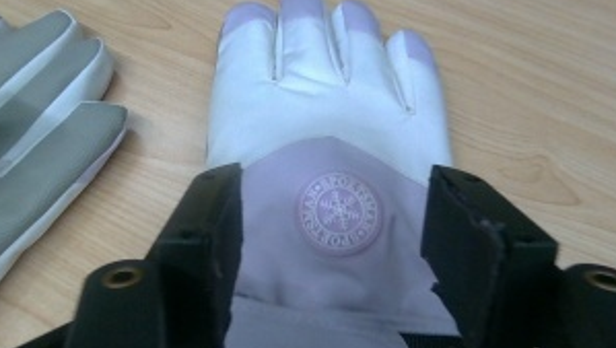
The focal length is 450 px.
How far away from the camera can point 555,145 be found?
0.230 m

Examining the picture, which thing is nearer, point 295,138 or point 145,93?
point 295,138

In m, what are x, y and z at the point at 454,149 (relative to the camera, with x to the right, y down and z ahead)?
(0.072, -0.012, 0.225)

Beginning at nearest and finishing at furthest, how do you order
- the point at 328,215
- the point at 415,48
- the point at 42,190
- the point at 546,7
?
1. the point at 328,215
2. the point at 42,190
3. the point at 415,48
4. the point at 546,7

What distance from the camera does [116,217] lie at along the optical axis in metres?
0.199

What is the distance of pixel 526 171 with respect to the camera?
222 mm

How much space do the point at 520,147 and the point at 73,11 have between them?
259mm

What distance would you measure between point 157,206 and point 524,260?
0.168 metres

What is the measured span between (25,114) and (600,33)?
311 millimetres

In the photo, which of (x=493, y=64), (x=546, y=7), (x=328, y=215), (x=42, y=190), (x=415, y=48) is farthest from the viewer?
(x=546, y=7)

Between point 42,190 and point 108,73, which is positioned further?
point 108,73

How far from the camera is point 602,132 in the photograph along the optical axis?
0.235m

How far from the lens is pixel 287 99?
18.5 cm

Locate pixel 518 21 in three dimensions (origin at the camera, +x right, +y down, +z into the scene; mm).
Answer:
(123, -89, 268)

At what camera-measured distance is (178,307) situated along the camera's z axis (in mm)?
70

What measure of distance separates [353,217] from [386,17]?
15.5cm

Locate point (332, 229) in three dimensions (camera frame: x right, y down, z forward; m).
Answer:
(0.008, 0.019, 0.155)

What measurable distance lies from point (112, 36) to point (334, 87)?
143 millimetres

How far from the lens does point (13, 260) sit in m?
0.177

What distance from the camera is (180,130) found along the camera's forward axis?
0.728ft

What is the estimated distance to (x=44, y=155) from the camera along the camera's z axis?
0.187 m

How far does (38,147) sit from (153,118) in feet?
0.181

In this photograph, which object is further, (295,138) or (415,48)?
(415,48)
